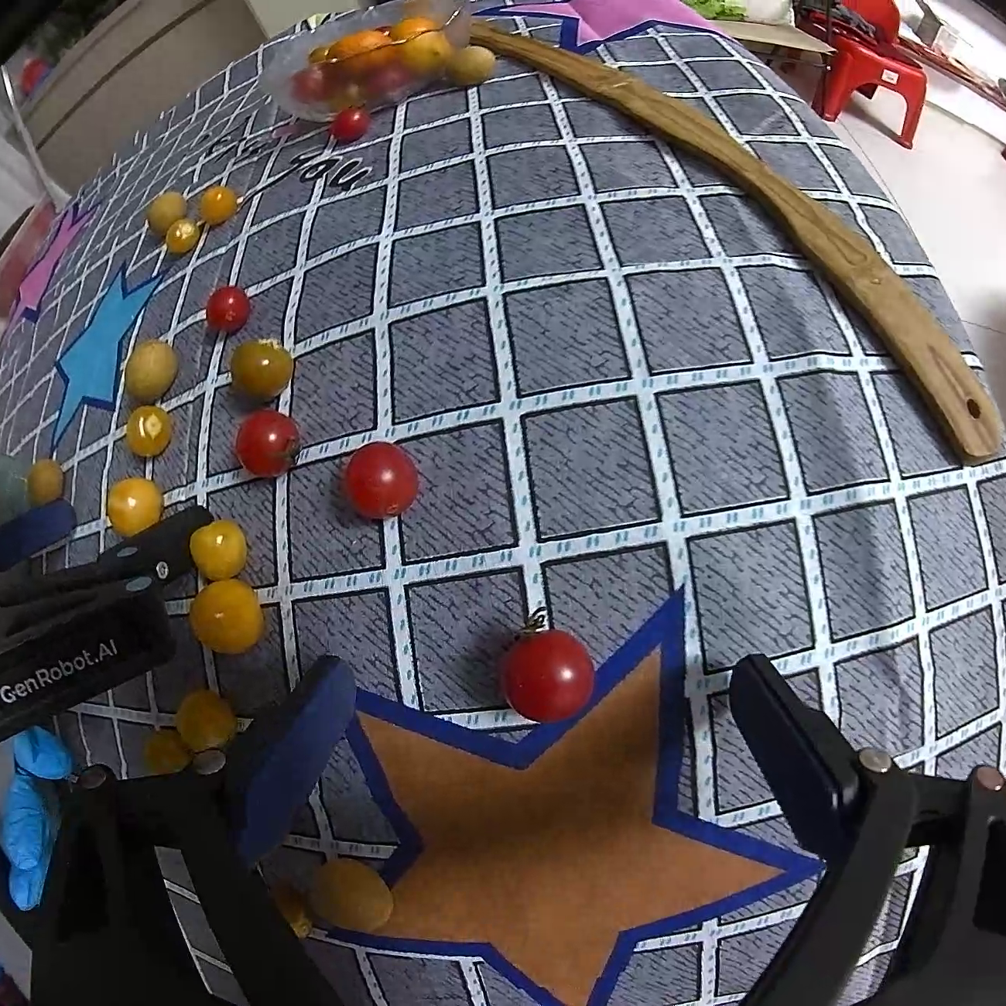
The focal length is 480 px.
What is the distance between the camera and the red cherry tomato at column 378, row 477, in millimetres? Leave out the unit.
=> 118
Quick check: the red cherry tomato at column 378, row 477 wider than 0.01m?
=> Yes.
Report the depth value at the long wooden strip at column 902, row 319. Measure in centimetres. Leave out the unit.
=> 11.8
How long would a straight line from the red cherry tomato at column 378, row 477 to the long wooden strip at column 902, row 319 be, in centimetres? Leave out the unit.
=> 17.8
